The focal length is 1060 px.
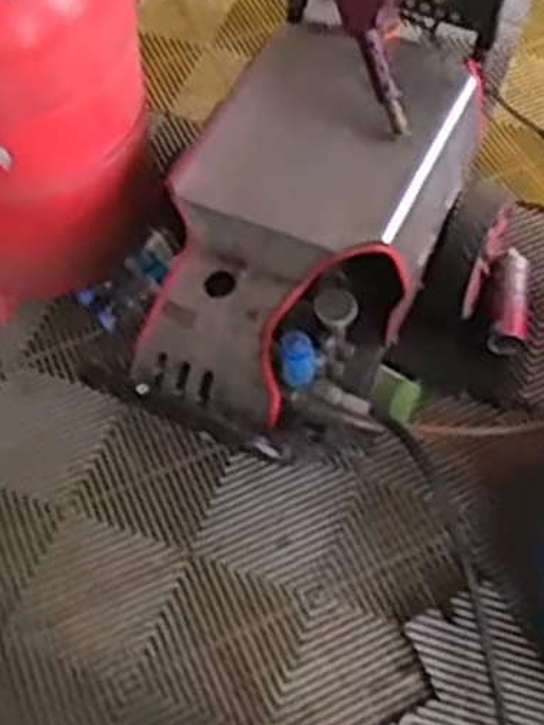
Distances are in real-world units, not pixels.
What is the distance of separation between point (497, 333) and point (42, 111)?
0.81 meters

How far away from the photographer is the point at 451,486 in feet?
5.36

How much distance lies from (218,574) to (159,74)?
1.10 m

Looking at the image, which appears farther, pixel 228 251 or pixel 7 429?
pixel 7 429

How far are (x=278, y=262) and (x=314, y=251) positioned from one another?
0.06 metres

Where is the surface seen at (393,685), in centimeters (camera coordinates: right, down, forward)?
(17.2, 44.9, 152.1)

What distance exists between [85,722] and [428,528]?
0.56 metres

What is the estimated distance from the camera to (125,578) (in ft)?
5.40

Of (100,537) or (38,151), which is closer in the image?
(38,151)

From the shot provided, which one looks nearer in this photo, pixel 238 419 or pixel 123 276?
pixel 238 419

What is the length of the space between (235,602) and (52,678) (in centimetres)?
27.0

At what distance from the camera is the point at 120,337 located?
6.155 feet

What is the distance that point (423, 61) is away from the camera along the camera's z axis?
1.54 meters

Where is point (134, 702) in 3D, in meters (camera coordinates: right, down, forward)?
(-0.187, 0.468, 1.543)

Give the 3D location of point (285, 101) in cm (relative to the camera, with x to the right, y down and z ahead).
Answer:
(1.9, -38.4, 154.5)

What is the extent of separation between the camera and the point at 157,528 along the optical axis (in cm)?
168.0

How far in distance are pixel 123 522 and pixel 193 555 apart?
0.13 metres

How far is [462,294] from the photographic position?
174.1cm

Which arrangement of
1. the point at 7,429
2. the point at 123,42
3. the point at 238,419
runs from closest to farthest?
the point at 238,419 → the point at 123,42 → the point at 7,429

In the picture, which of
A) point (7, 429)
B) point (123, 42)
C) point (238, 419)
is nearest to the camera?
point (238, 419)

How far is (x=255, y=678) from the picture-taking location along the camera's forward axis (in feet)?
5.08

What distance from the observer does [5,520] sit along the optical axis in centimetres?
168.8

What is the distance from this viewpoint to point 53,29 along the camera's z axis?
1.44 metres
